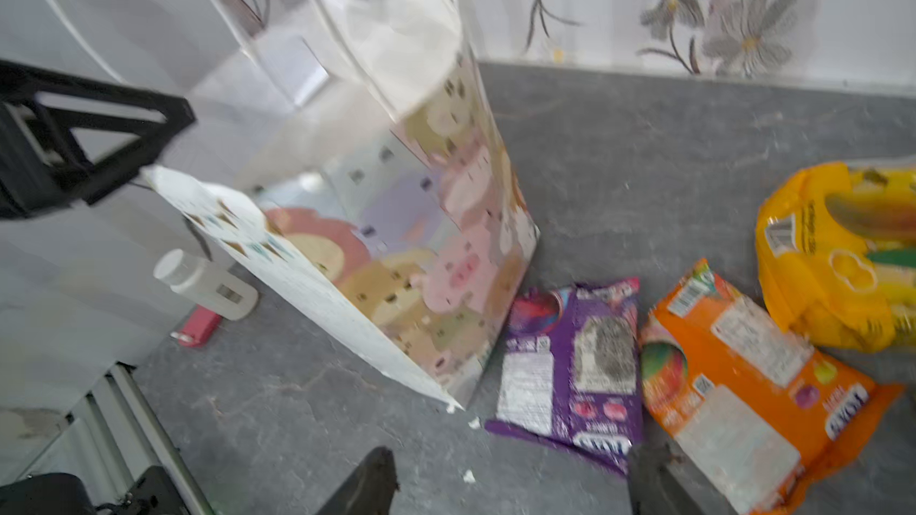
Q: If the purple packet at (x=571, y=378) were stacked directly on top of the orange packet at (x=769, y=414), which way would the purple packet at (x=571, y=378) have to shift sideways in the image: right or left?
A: right
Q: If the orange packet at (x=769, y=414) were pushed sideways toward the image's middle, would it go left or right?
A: left
